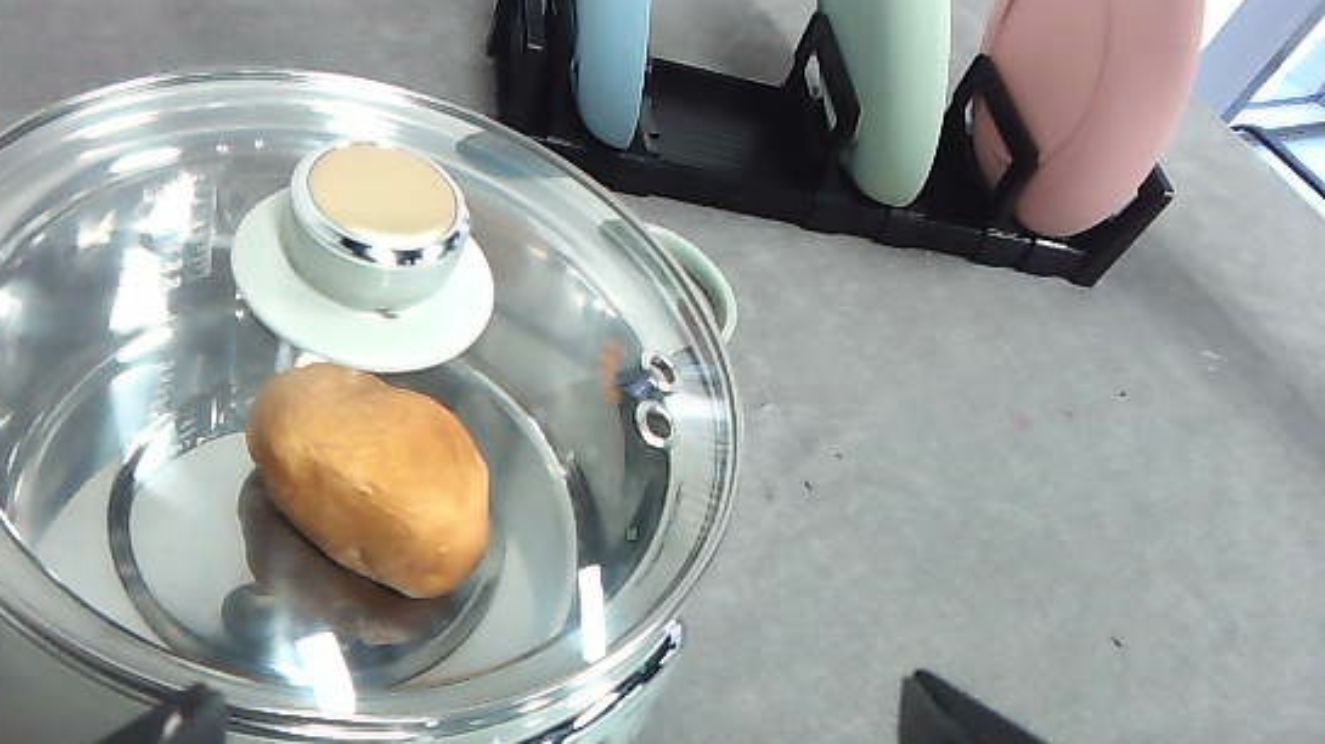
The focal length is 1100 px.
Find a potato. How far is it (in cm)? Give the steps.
Position in the image: (370, 468)
Opposite edges: (252, 418), (487, 529)
Apparent size = sqrt((487 - 252)^2 + (529 - 418)^2) = 260 px
True size ≈ 8.4 cm
Distance = focal length * true size / apparent size = 1100 * 8.4 / 260 = 35.5 cm
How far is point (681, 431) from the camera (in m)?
0.348
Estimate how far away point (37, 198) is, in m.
0.330
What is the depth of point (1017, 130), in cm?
67.3
